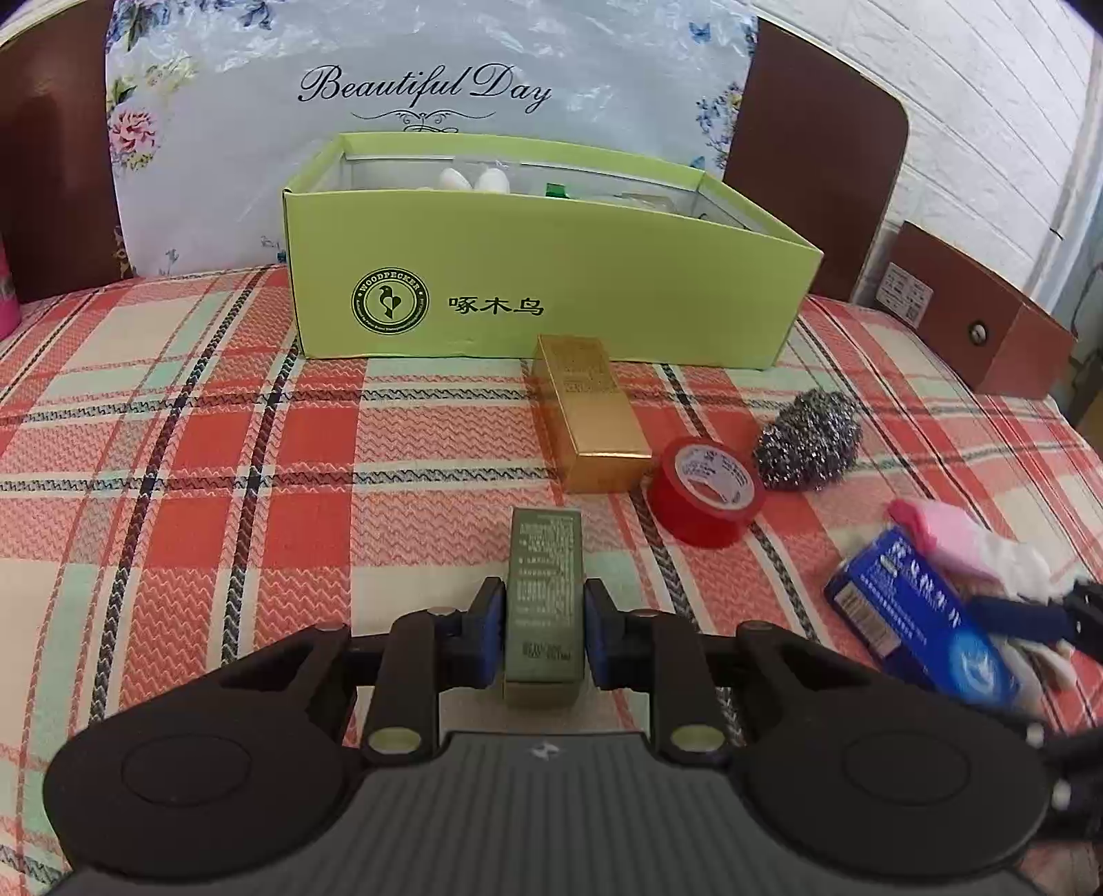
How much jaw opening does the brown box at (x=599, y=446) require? 1.4 in
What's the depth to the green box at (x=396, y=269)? 8.2 in
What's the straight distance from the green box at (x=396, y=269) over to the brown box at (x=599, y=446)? 4.6 in
